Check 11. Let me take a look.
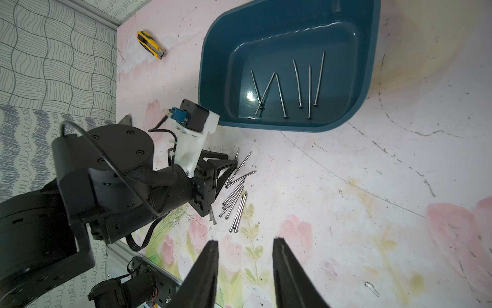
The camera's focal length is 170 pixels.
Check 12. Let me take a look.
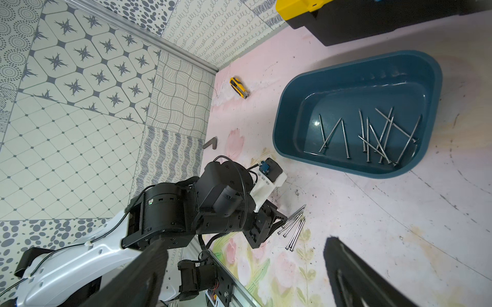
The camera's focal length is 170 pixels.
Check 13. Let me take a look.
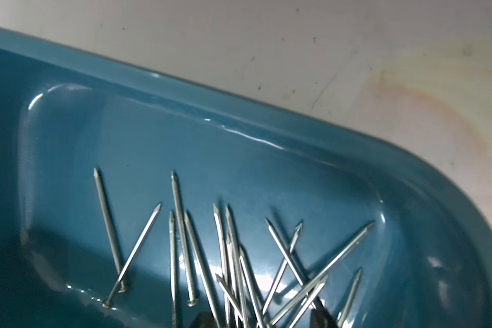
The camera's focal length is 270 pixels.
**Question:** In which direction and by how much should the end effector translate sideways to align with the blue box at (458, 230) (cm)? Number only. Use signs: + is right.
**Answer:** 4.7

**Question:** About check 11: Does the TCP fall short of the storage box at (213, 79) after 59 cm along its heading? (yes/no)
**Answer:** No.

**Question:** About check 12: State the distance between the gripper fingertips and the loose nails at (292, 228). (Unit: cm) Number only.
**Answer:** 33.0

